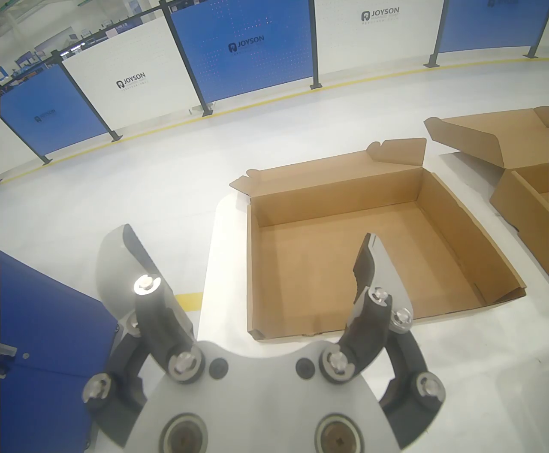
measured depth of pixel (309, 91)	275 cm
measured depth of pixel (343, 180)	37 cm
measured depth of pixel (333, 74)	267 cm
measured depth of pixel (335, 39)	230 cm
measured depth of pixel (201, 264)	134 cm
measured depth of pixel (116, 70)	251 cm
